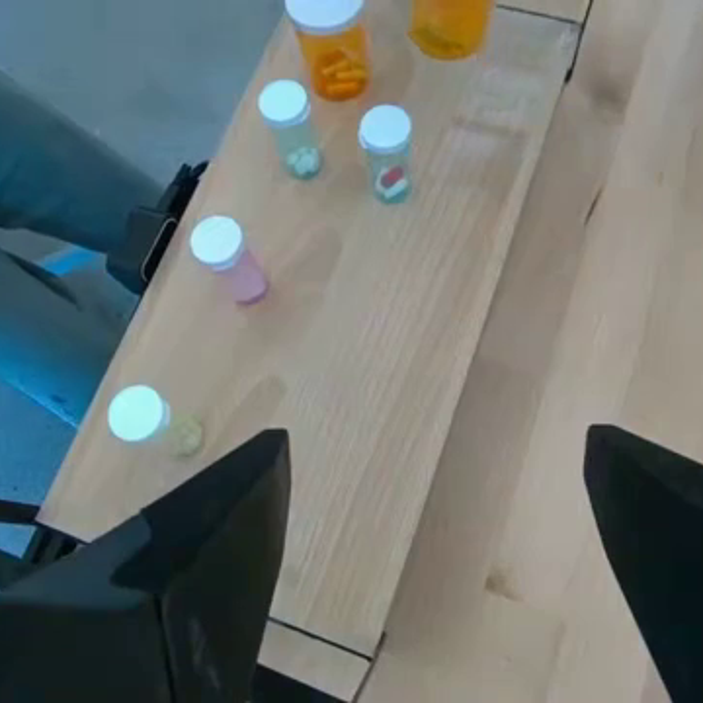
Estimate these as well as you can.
1. Taking the small pink bottle seen at (217, 241) as the reference point, is the orange bottle seen at (459, 40) to the right or to the left in the picture?
right
2. In image coordinates, is the cap seen at (385, 120) located right or left of the small pink bottle seen at (217, 241)?
right
3. Which direction on screen, down or up, brings the small pink bottle seen at (217, 241) to the orange bottle seen at (459, 40)?
up
4. Would the gripper's fingertips pass the cap seen at (385, 120) on a forward move of 6 inches?
Nope.
5. For reaching the small pink bottle seen at (217, 241), does the cap seen at (385, 120) go up or down in the picture?
down
